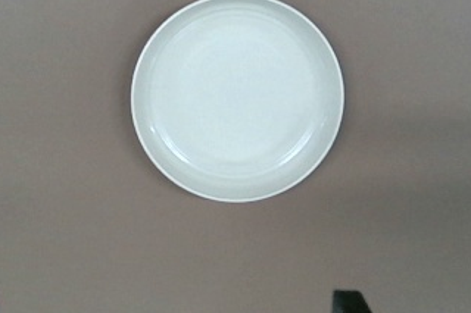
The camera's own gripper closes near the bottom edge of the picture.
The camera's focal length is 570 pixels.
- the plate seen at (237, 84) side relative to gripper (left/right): right
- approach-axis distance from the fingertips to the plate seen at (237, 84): 39 cm
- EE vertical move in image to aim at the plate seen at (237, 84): up
